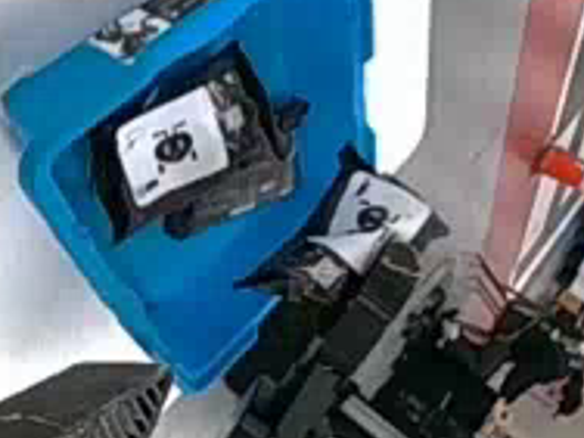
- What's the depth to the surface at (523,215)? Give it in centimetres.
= 542.5
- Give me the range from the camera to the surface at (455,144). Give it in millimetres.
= 3340
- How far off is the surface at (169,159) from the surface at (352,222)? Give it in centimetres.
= 11.8
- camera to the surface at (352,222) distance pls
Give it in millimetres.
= 407
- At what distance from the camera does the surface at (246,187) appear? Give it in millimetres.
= 519
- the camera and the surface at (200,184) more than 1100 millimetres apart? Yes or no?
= No.
